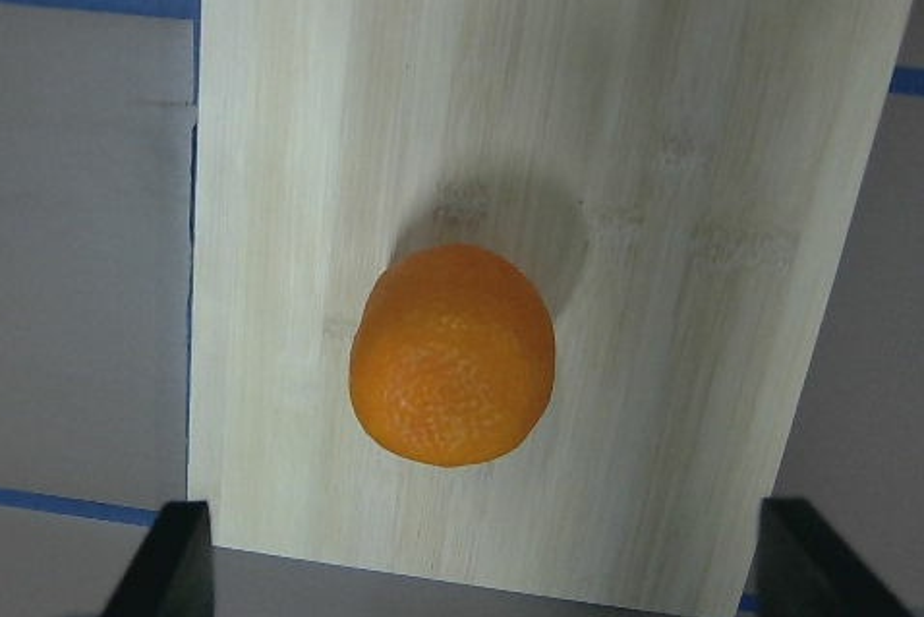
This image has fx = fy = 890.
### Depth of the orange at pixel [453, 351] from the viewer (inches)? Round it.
10in.

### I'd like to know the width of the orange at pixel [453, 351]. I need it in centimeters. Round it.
6cm.

